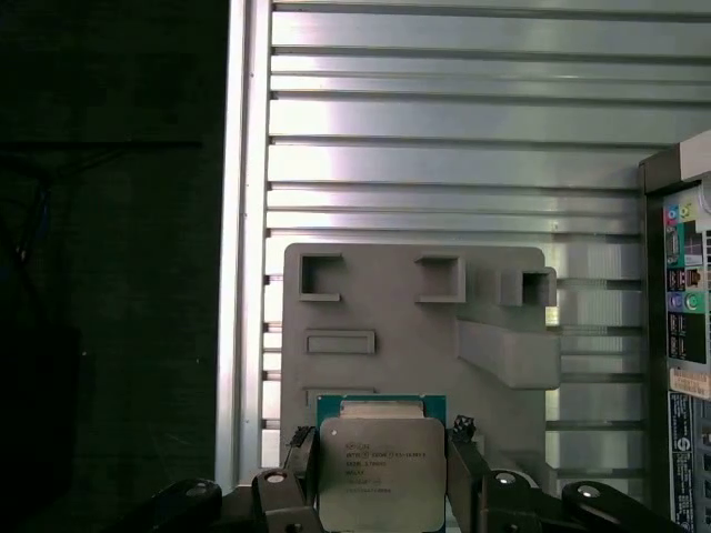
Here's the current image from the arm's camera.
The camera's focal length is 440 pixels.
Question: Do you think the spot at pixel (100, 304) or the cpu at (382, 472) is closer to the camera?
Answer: The cpu at (382, 472)

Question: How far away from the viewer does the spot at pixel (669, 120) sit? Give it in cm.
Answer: 38.1 cm

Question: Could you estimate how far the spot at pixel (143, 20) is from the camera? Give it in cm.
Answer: 123.5 cm

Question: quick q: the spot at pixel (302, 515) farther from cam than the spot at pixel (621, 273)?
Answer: No

